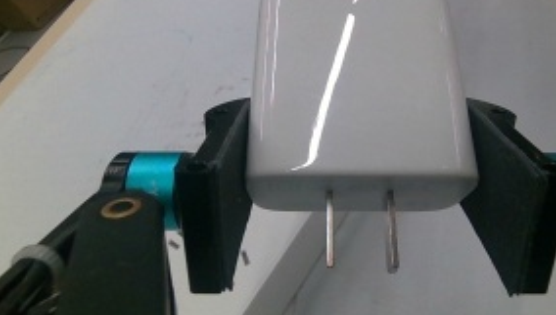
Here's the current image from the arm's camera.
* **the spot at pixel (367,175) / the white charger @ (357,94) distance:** 17 millimeters
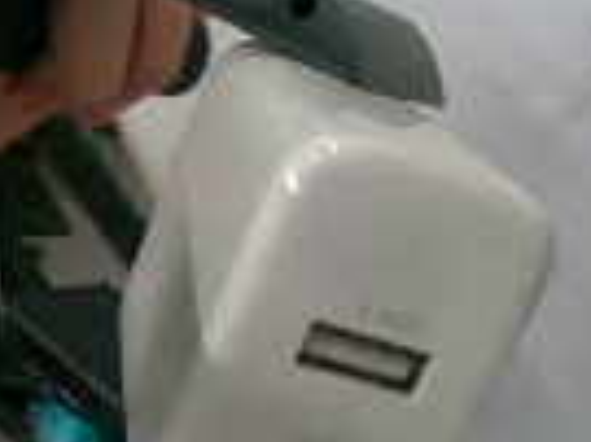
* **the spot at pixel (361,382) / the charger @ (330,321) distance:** 7 millimeters
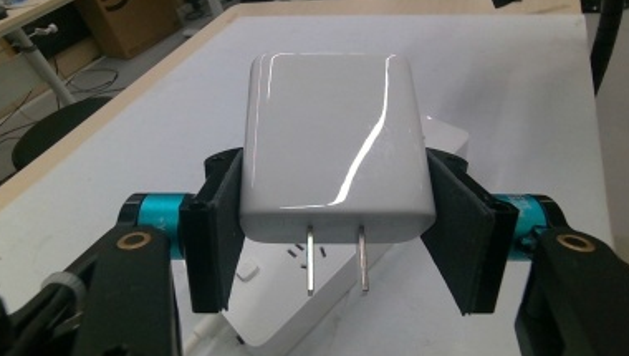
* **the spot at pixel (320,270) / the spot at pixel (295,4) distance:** 557 millimeters
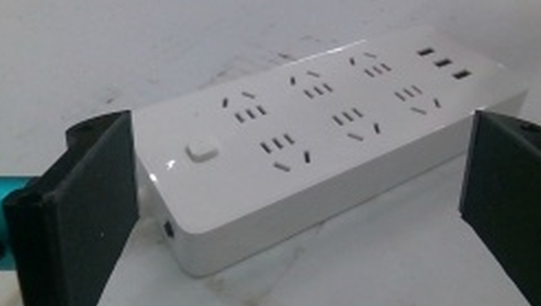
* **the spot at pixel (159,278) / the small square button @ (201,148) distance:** 58 millimeters
